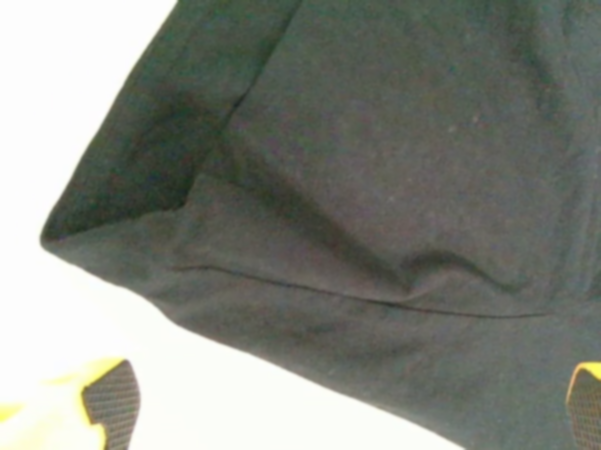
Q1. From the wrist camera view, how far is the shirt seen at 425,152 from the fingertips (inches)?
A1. 4.7

